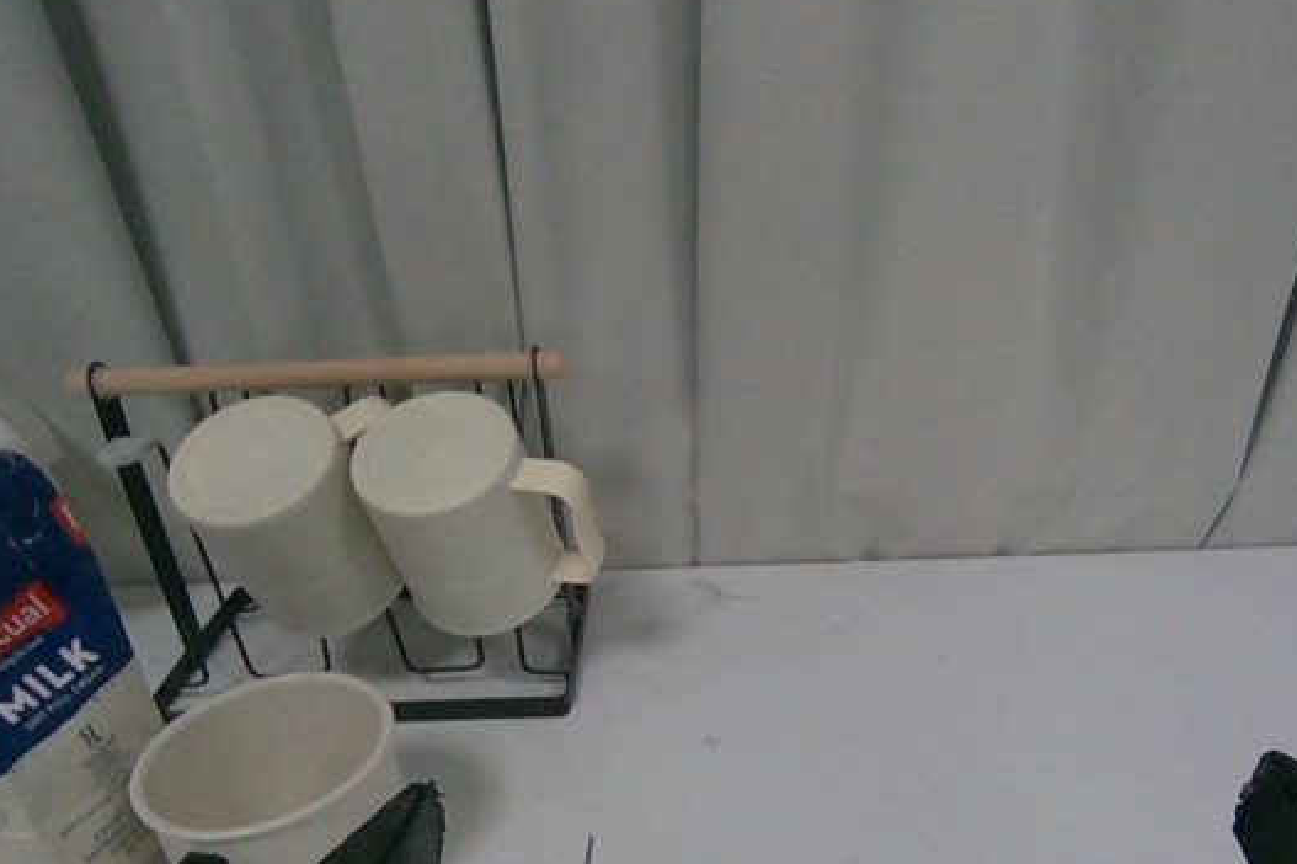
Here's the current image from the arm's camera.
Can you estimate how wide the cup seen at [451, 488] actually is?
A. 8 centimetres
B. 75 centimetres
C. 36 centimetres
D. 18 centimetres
A
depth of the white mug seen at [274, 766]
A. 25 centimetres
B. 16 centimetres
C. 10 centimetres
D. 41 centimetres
D
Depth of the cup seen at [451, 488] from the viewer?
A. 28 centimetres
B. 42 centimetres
B
